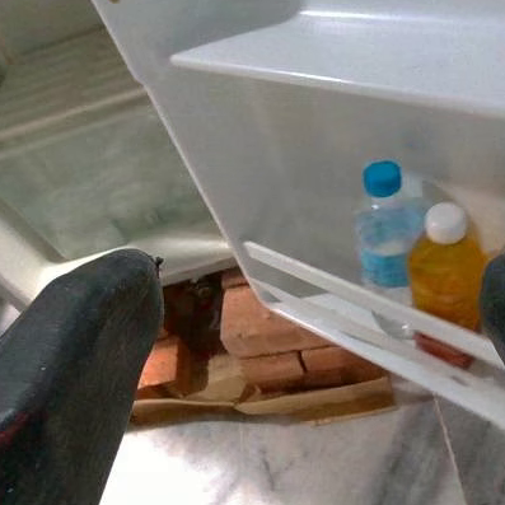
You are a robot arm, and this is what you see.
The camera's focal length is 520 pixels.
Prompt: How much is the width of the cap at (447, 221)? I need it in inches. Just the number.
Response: 1.2

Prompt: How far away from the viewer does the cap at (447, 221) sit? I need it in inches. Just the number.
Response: 15.5

